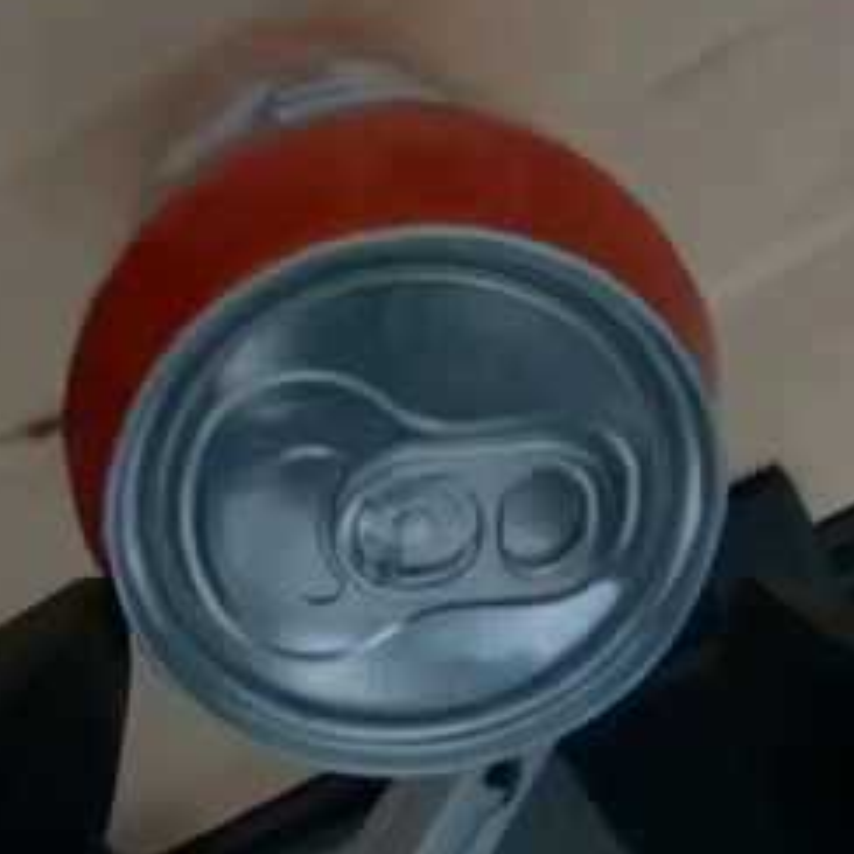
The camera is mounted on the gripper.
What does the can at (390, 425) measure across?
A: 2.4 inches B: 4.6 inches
A
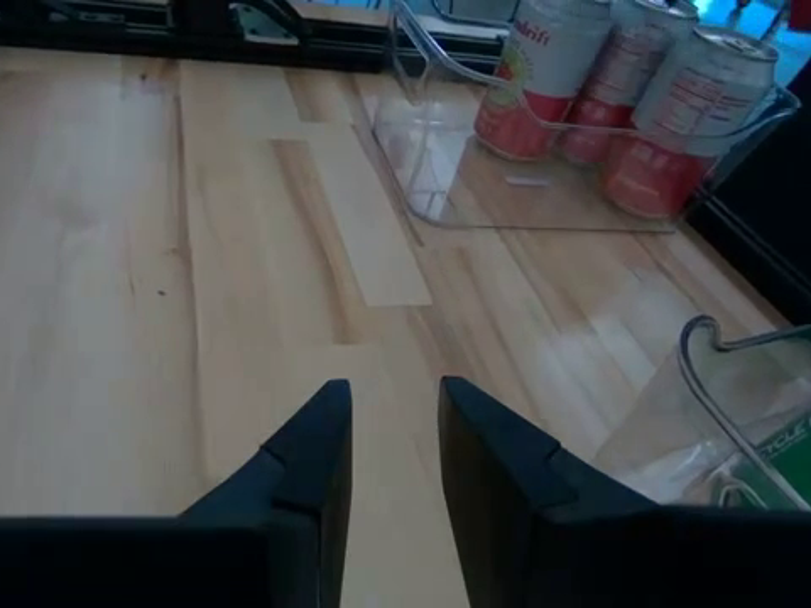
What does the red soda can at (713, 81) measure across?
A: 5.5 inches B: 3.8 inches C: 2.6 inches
C
